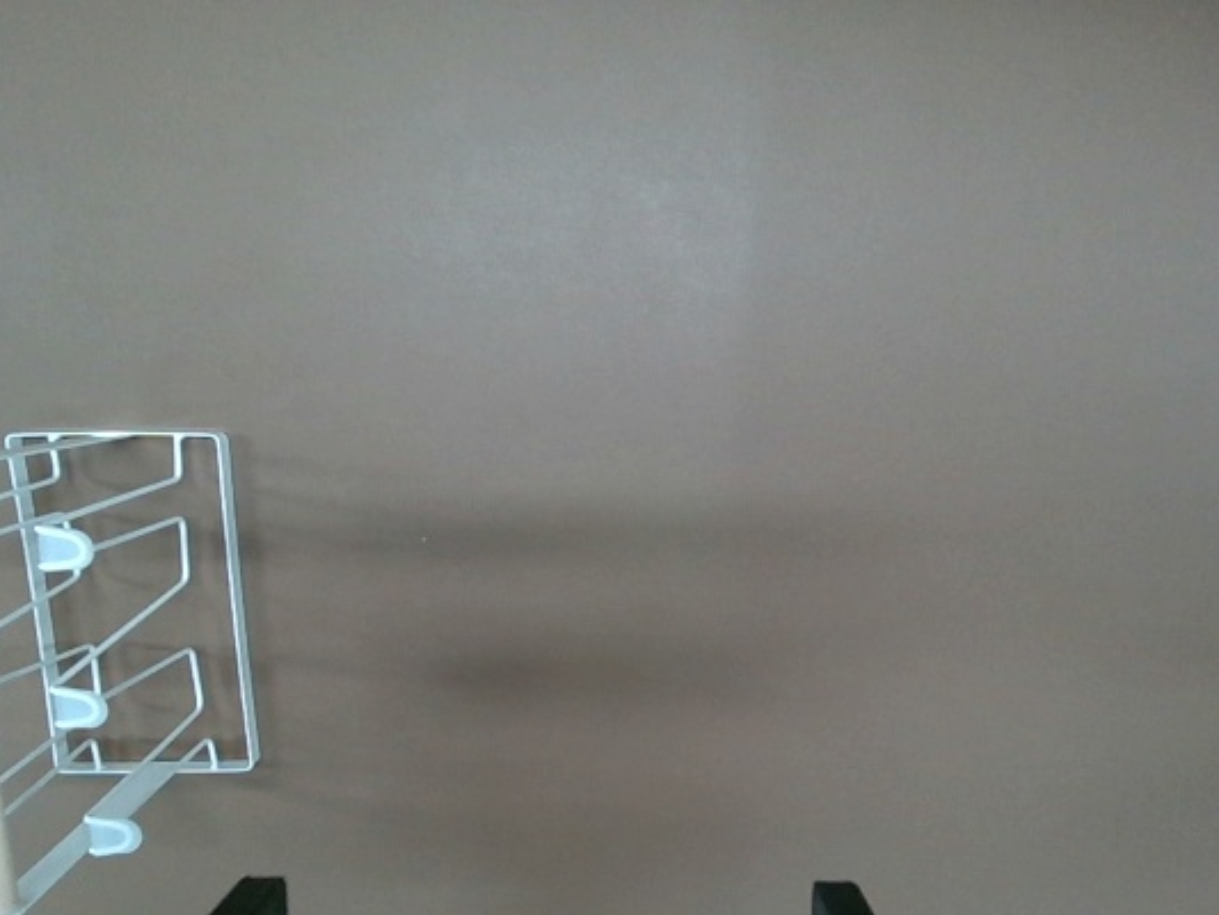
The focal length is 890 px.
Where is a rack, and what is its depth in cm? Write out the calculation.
Pixel: (117, 524)
Endpoints: (51, 433), (71, 867)
Apparent size = √((71 − 51)² + (867 − 433)²) = 434 px
True size ≈ 26.2 cm
Depth = focal length × true size / apparent size = 890 × 26.2 / 434 = 53.7 cm
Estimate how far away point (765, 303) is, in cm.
52.9
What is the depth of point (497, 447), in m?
0.550
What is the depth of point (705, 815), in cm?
61.3
